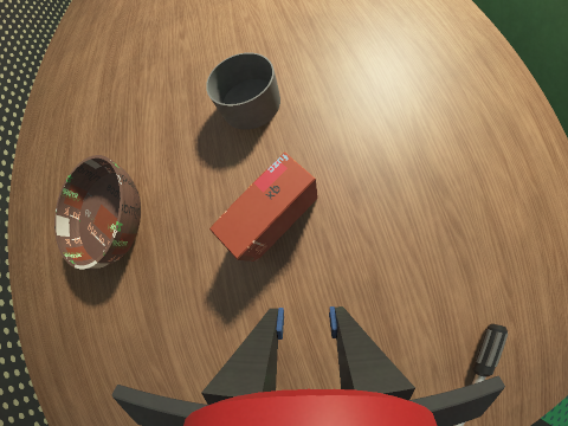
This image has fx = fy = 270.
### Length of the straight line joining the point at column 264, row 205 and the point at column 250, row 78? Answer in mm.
140

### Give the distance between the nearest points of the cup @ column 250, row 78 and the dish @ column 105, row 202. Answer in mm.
97

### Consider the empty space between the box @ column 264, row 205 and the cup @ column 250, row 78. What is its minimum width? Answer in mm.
54

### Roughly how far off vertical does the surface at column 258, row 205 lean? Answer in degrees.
90

